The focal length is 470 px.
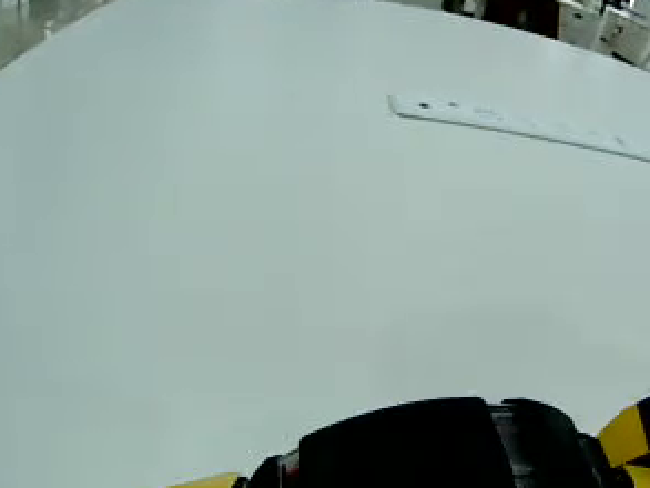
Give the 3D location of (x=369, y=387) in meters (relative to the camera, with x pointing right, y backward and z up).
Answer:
(0.016, -0.181, -0.057)

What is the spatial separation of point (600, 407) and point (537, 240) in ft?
0.402

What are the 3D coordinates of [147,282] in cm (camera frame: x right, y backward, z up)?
(-8.5, -21.3, -1.8)

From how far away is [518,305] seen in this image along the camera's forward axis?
8.81 inches

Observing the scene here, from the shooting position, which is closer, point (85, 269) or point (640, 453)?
point (640, 453)

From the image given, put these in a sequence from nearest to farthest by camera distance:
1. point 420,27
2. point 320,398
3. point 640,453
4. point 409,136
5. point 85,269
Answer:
point 640,453 → point 320,398 → point 85,269 → point 409,136 → point 420,27

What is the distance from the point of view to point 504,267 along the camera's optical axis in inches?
9.71

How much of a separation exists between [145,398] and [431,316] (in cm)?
13.2

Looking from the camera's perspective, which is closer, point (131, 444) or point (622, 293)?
point (131, 444)

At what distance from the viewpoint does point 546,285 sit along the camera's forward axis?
238 mm

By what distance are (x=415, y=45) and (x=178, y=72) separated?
13.10 inches

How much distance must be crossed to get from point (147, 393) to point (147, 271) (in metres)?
0.068

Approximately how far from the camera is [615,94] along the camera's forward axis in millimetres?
610

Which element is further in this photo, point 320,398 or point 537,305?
point 537,305

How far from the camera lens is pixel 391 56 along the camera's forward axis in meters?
0.528

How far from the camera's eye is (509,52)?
2.193ft

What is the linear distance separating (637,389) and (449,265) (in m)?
0.119

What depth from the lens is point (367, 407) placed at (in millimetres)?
174

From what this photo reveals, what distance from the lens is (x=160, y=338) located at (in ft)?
0.623

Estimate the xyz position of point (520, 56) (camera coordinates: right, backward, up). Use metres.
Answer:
(0.297, -0.664, 0.305)

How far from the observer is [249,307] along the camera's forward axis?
0.684ft

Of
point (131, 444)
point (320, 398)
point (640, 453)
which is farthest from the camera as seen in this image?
point (320, 398)

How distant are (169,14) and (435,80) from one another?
0.403m
